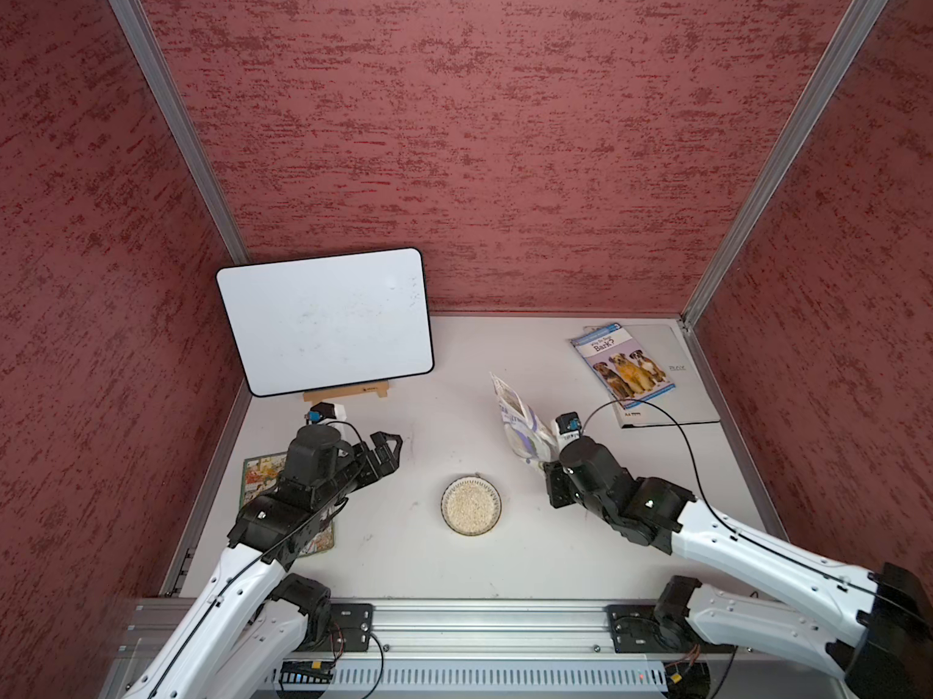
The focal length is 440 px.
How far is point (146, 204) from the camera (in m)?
0.791
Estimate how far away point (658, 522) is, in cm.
54.2
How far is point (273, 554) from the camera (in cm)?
49.7
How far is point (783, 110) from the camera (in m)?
0.856
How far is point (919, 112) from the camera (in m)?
0.655
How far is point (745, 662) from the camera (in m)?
0.734
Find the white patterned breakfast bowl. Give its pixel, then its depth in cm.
(471, 506), 83.9 cm
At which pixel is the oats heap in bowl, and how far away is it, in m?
(471, 506), 0.839 m
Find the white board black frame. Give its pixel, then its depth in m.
(301, 324), 0.946 m
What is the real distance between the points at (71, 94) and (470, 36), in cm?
61.3
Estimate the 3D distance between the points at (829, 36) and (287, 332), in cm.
114.1
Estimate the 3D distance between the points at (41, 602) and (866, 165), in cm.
140.8
